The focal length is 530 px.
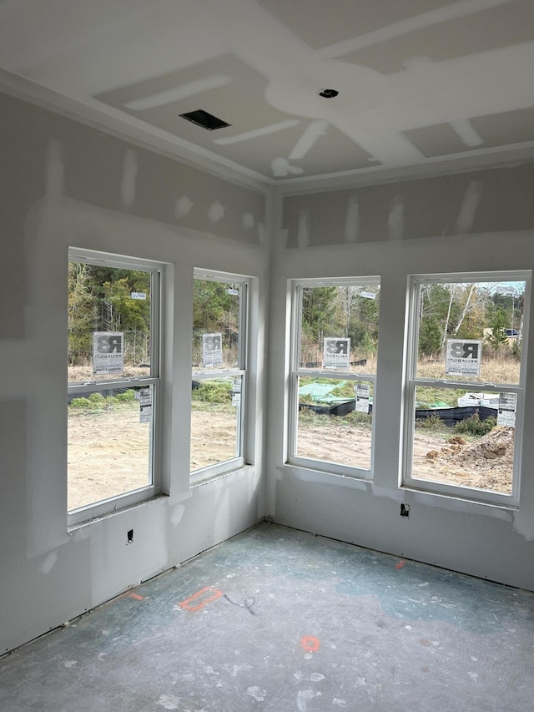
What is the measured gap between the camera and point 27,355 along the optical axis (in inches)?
112

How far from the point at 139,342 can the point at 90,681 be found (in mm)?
1985

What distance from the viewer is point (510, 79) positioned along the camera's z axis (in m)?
2.51

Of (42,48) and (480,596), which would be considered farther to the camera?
(480,596)

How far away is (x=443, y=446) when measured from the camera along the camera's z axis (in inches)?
157

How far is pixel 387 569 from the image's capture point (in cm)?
388

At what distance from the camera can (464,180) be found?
376 cm

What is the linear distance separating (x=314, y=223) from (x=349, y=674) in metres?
3.22

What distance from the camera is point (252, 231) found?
4.40m

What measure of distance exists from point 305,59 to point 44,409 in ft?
7.35

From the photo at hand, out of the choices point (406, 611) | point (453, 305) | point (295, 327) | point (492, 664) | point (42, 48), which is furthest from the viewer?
point (295, 327)

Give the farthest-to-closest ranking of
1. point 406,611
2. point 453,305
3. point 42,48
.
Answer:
point 453,305, point 406,611, point 42,48

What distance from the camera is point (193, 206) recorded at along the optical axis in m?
3.82

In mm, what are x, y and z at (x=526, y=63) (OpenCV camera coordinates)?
(1157, -1304, 2340)

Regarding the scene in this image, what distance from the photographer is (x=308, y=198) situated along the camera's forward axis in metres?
4.41

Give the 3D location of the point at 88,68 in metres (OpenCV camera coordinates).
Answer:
(-0.86, -1.38, 2.54)

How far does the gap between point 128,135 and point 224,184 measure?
953 mm

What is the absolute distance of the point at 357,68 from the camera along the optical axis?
2.40m

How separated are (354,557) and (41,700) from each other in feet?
7.77

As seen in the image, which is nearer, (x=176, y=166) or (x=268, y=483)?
(x=176, y=166)

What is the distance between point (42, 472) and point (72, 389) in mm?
506

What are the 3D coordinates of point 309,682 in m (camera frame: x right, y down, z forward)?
(0.22, 1.63, 2.63)

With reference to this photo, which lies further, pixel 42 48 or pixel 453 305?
pixel 453 305
